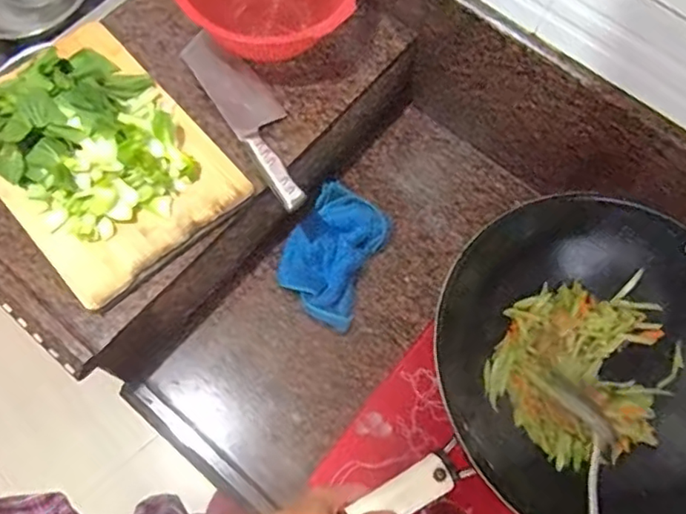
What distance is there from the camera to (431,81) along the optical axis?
30.72 inches

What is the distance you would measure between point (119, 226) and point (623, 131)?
22.10 inches

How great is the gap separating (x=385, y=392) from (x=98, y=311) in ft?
1.134

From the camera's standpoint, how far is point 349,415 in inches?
28.15

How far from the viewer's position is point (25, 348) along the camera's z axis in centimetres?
184.9

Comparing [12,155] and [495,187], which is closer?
[12,155]

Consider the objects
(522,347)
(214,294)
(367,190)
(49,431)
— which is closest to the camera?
(522,347)

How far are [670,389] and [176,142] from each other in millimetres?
607

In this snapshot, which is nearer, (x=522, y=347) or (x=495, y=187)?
(x=522, y=347)

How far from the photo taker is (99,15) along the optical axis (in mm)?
733

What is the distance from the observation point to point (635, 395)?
0.656 m

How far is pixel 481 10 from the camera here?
663 mm

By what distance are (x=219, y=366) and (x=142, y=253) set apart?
0.605 feet

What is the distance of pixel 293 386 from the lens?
0.717 m

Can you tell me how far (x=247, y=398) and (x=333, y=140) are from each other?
35.1cm

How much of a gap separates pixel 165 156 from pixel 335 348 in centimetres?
31.2

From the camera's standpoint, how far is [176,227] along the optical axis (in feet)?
2.031

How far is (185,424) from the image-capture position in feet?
2.291

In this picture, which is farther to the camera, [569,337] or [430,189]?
[430,189]

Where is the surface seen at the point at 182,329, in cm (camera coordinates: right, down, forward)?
(-19.9, 8.9, 71.4)

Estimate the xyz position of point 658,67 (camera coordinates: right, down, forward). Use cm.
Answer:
(31.7, -19.1, 59.3)

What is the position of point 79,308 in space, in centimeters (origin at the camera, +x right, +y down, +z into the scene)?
(-27.8, 5.5, 60.6)

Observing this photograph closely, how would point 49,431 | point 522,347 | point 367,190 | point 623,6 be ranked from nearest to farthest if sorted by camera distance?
point 623,6
point 522,347
point 367,190
point 49,431
